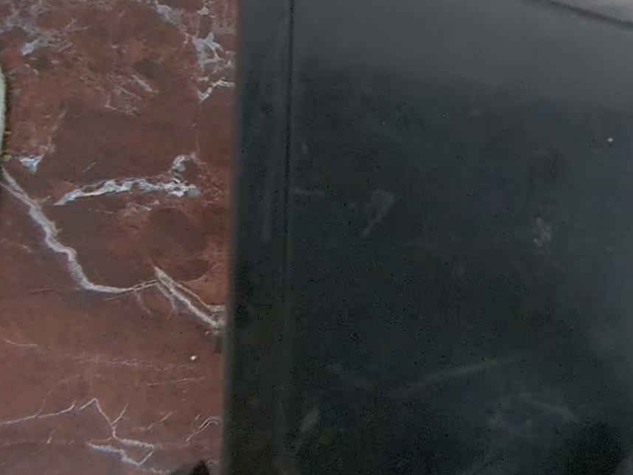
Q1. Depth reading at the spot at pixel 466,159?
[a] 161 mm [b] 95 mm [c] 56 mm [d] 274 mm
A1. b

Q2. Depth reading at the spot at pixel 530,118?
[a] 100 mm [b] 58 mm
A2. a

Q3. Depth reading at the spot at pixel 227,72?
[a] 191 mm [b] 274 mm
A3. b

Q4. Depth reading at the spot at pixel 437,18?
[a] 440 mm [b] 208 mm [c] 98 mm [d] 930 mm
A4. c

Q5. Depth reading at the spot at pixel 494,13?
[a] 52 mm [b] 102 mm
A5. b

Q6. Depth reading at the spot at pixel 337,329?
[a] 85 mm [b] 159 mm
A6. a

